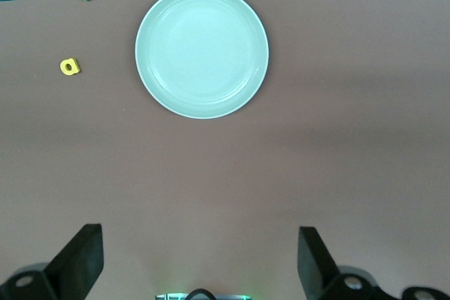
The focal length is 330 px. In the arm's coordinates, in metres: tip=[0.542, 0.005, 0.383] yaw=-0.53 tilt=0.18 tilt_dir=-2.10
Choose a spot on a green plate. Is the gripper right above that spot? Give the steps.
Green plate: pixel (203, 50)
Going straight down, the gripper lands at: (215, 78)
Error right in the picture: about -0.019 m
Error up in the picture: about 0.046 m
Picture right, in the arm's axes = (cos(yaw), sin(yaw)) = (cos(-0.53), sin(-0.53)) = (0.863, -0.506)
Picture up, in the arm's axes = (-sin(yaw), cos(yaw)) = (0.506, 0.863)
Move = error right * picture right + error up * picture up = -0.019 * (0.863, -0.506) + 0.046 * (0.506, 0.863) = (0.007, 0.049) m
New position = tip + move = (0.542, 0.005) + (0.007, 0.049) = (0.549, 0.054) m
Distance to move = sqrt(0.007^2 + 0.049^2) = 0.049 m
Lined up (within 0.02 m)? 0.049 >= 0.02, so no
